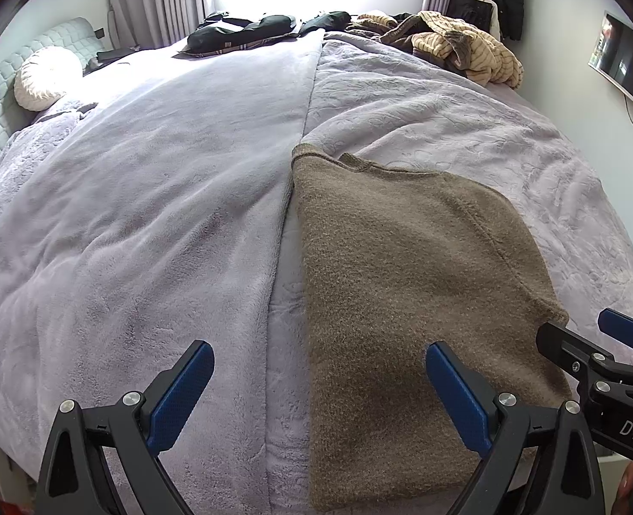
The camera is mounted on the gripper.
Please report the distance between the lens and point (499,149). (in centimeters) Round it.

about 35 cm

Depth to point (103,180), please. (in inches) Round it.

about 10 in

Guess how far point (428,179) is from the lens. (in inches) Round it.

about 10 in

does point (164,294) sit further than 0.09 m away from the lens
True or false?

true

